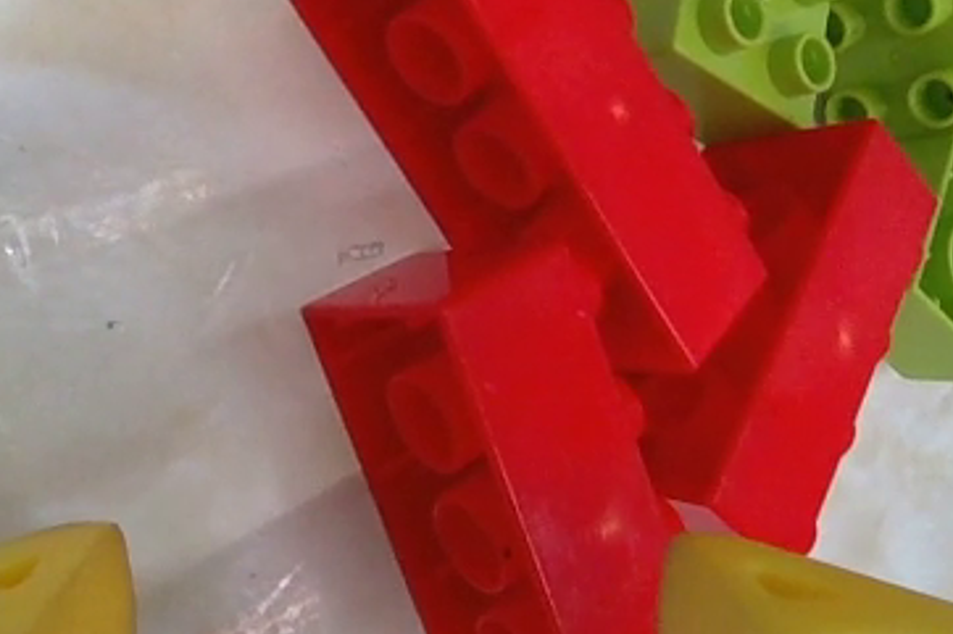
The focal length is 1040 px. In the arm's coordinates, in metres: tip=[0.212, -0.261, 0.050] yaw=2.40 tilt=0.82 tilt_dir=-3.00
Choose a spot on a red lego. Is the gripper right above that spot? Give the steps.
Red lego: at (512, 537)
Going straight down, the gripper lands at: (224, 526)
Error right in the picture ≈ 0.023 m
Error up in the picture ≈ 0.000 m
Picture right, in the arm's axes = (cos(yaw), sin(yaw)) = (cos(2.40), sin(2.40)) = (-0.737, 0.675)
Picture up, in the arm's axes = (-sin(yaw), cos(yaw)) = (-0.675, -0.737)
Move = error right × picture right + error up × picture up = 0.023 × (-0.737, 0.675) + 0.000 × (-0.675, -0.737) = (-0.017, 0.016) m
Target = tip + move = (0.212, -0.261) + (-0.017, 0.016) = (0.195, -0.245) m
Distance to move = √((-0.017)² + 0.016²) = 0.023 m
Lined up (within 0.02 m)? 0.023 ≥ 0.02, so no
